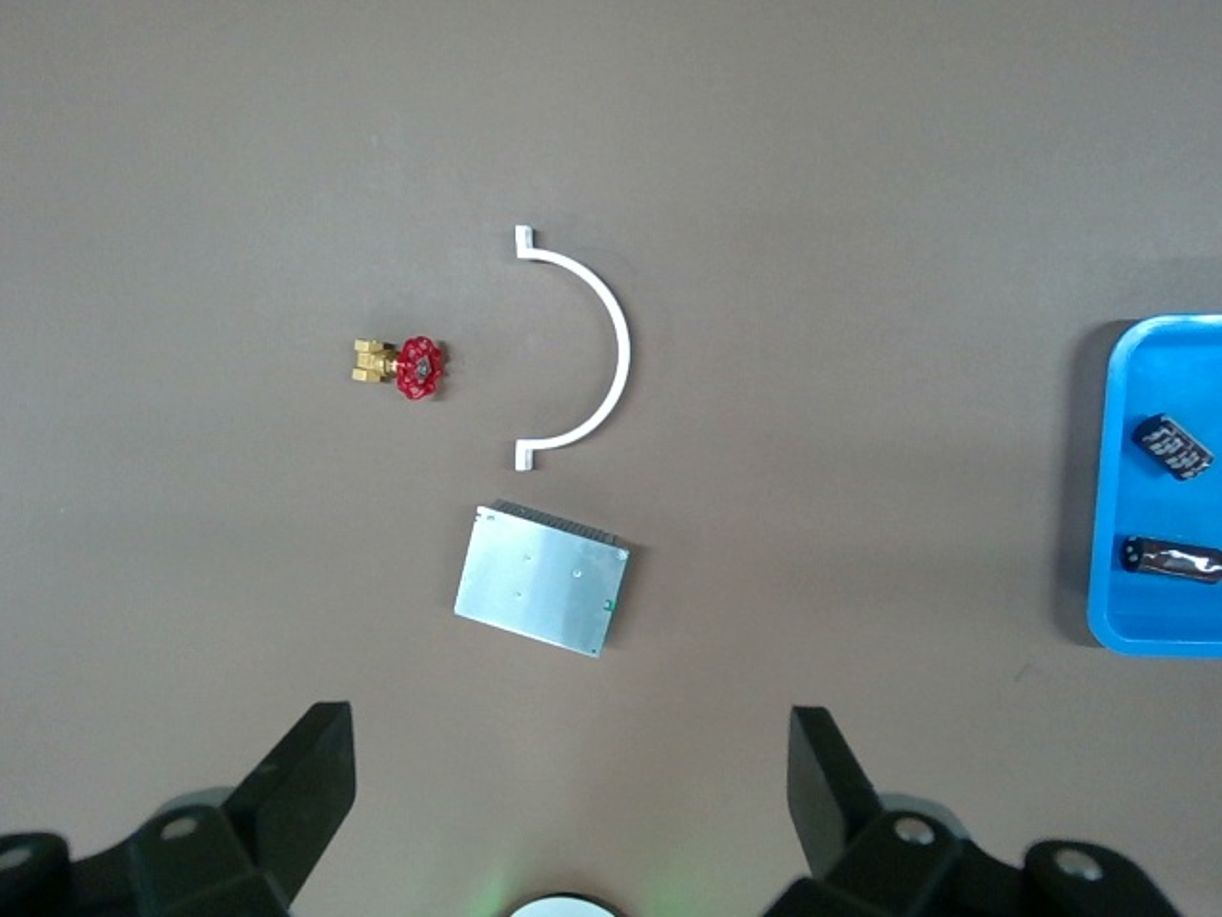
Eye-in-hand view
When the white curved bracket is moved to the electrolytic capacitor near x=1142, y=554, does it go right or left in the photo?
Right.
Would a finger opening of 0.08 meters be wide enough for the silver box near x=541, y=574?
No.
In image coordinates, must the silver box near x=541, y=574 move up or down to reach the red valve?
Up.
